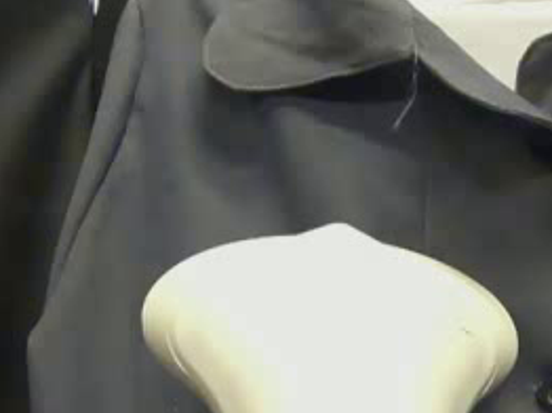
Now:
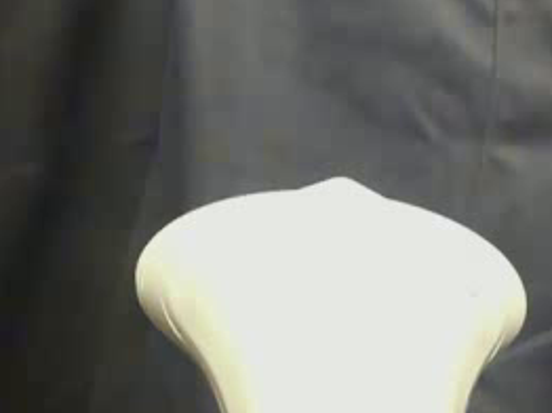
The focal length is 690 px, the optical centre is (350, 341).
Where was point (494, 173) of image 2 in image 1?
out of view
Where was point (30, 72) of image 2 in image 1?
out of view
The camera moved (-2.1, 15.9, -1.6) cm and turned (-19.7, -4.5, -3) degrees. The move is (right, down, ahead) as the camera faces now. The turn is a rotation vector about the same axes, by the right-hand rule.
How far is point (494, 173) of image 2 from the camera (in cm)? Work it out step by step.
Same point in image 1: out of view, so can't triangulate
Depth ≈ 29.2 cm
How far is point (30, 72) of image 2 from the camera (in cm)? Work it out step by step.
Same point in image 1: out of view, so can't triangulate
Depth ≈ 75.0 cm
